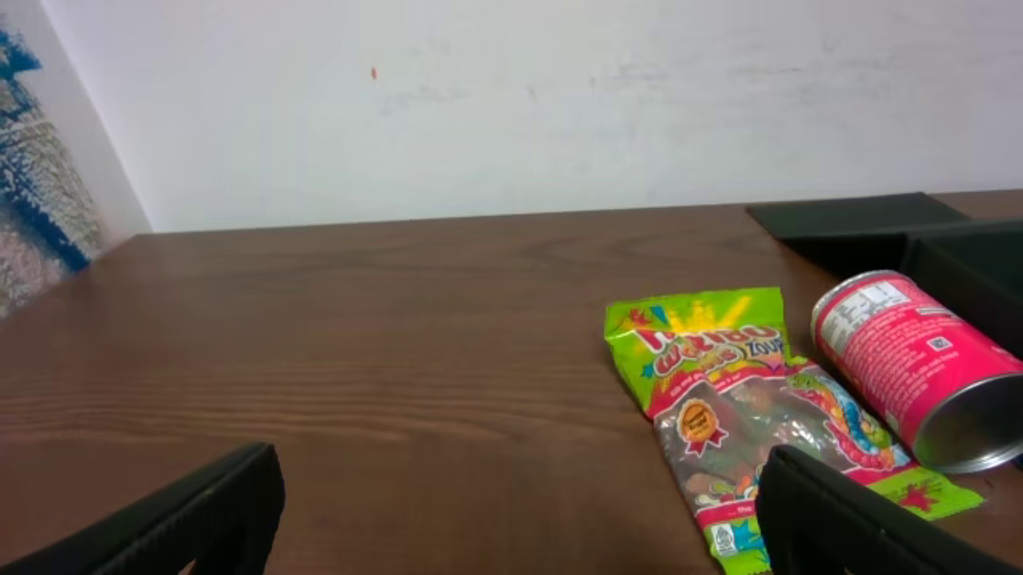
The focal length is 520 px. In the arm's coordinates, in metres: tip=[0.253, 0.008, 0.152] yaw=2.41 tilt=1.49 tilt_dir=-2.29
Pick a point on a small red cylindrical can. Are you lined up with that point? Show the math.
Small red cylindrical can: at (939, 380)
Where the gripper would land if lowered straight down: below the picture
Offset right in the picture ~ 0.203 m
Offset up in the picture ~ 0.133 m
Picture right, in the arm's axes = (cos(yaw), sin(yaw)) = (cos(2.41), sin(2.41)) = (-0.744, 0.668)
Picture up, in the arm's axes = (-sin(yaw), cos(yaw)) = (-0.668, -0.744)
Move = offset right * picture right + offset up * picture up = 0.203 * (-0.744, 0.668) + 0.133 * (-0.668, -0.744) = (-0.240, 0.037) m
Goal = tip + move = (0.253, 0.008) + (-0.240, 0.037) = (0.013, 0.045) m
Distance to move = sqrt((-0.240)**2 + 0.037**2) = 0.243 m
Lined up (within 0.02 m)? 0.243 >= 0.02, so no
